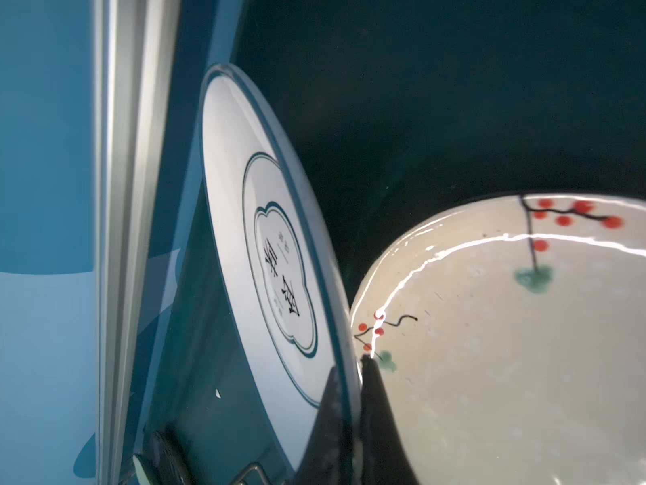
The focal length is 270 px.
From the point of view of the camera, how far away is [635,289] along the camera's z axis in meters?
0.090

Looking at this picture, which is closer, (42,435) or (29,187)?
(29,187)

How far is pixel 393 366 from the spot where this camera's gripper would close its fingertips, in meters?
0.088

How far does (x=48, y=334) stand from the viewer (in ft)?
1.086

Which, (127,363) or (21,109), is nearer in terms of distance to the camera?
(21,109)

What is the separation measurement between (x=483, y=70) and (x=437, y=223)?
6.8 centimetres

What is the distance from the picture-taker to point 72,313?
13.01 inches

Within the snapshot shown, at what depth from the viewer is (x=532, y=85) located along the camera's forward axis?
0.104 metres

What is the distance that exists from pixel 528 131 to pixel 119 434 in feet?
2.132

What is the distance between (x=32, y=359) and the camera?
0.342 metres

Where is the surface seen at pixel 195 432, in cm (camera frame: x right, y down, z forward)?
(-19.8, 27.9, 47.0)

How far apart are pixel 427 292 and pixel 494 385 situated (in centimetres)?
5.2

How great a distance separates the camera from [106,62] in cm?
15.7

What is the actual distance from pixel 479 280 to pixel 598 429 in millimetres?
71

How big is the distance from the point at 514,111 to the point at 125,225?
275 mm

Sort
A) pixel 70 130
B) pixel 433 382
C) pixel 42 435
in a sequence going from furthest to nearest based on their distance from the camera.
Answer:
pixel 42 435, pixel 70 130, pixel 433 382

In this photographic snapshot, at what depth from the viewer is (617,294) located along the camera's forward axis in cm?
9.4

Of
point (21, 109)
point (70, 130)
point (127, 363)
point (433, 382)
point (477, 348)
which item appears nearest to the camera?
point (477, 348)

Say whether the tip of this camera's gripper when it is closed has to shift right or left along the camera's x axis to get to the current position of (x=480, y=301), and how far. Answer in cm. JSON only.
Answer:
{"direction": "right", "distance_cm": 7.1}

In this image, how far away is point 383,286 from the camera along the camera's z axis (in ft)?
0.511

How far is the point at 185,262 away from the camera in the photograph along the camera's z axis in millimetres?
369

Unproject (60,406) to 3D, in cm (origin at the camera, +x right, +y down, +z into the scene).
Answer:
(-37.4, 21.9, 44.1)

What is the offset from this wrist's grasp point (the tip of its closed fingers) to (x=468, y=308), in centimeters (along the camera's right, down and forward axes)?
(6.7, -1.3, 3.6)

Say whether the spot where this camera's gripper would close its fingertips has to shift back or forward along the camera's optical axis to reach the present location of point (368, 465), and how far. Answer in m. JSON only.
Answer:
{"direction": "back", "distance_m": 0.042}

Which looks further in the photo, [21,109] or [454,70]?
[21,109]

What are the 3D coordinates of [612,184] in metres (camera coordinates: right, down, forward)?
(0.113, -0.021, 0.096)

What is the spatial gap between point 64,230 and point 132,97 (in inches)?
6.25
